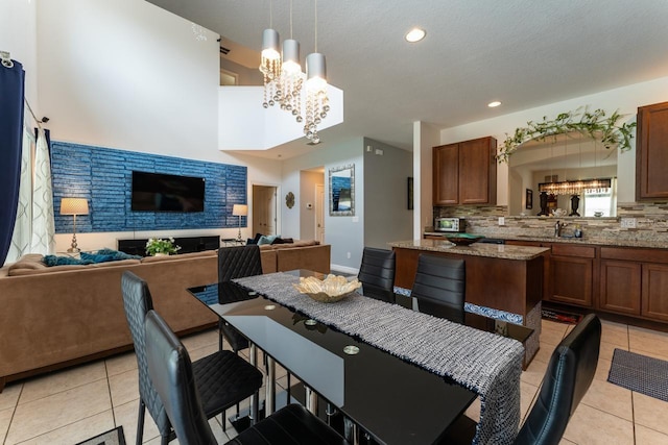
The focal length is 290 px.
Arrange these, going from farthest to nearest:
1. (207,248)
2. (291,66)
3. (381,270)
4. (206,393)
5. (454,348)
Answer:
1. (207,248)
2. (381,270)
3. (291,66)
4. (206,393)
5. (454,348)

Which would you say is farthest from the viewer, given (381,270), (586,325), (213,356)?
(381,270)

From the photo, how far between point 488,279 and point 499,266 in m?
0.17

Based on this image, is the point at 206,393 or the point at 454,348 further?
the point at 206,393

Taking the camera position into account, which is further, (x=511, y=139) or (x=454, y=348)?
(x=511, y=139)

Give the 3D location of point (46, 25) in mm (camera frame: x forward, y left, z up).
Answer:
(4762, 4758, 3264)

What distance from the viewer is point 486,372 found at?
891 millimetres

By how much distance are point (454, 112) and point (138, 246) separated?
5.97m

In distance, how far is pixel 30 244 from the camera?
3695 millimetres

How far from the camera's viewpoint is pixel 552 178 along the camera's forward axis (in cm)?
401

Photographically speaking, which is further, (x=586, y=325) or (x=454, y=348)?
(x=454, y=348)

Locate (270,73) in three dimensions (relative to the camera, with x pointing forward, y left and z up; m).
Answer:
(2.09, 0.46, 1.08)

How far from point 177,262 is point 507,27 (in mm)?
3437

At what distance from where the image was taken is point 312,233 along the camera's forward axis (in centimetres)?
755

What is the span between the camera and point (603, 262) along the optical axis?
3.07m

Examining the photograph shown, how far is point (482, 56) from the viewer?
269 cm

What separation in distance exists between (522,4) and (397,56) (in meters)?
1.00

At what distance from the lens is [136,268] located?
2484 millimetres

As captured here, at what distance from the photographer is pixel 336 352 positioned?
1074 mm

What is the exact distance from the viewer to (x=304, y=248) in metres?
3.79

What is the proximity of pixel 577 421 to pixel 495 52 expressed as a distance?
287 centimetres

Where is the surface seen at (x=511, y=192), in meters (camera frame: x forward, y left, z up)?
(4.27, -2.64, 0.45)

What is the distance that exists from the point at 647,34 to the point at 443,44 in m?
1.64
